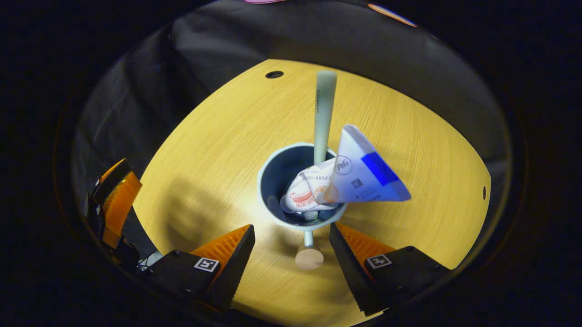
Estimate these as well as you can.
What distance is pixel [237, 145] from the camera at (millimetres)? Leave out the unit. 279
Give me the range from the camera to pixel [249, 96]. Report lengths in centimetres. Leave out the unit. 34
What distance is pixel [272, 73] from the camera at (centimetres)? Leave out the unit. 39
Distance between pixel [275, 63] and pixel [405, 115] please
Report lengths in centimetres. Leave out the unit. 49
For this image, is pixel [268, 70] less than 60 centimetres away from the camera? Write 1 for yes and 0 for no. 1
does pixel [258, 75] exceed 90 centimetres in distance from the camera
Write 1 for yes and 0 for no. 0
